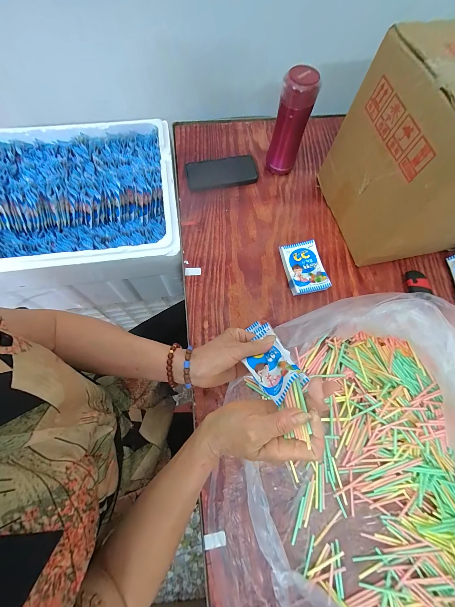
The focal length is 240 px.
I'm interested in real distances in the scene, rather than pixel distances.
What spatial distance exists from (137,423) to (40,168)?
2.173 feet

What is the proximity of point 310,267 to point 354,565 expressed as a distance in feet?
1.541

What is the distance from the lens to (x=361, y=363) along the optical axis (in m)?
0.433

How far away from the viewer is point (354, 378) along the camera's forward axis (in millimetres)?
432

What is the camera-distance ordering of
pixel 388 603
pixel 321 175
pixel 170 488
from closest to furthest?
pixel 170 488, pixel 388 603, pixel 321 175

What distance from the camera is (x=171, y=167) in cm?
58.4

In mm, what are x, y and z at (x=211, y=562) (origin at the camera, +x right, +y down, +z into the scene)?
(-22, 368, 345)

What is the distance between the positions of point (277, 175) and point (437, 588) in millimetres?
770

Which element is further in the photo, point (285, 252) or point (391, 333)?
point (285, 252)

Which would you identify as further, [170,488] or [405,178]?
[405,178]

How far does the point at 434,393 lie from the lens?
38.8cm

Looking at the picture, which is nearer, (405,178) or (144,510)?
(144,510)

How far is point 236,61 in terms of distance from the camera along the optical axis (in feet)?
1.740

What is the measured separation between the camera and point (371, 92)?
0.387 metres

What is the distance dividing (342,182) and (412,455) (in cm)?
50.5

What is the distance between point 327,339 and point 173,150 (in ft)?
1.911

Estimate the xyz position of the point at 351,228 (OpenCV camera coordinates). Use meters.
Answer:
(0.254, -0.154, 0.499)

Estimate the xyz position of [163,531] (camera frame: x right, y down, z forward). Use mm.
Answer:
(-73, 257, 272)

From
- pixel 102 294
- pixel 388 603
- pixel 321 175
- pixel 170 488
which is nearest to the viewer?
pixel 170 488

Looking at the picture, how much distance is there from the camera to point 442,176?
0.312 metres

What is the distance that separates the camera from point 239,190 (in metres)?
0.575

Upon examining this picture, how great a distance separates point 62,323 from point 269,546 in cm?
42.9

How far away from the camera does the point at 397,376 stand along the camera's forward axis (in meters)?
0.415
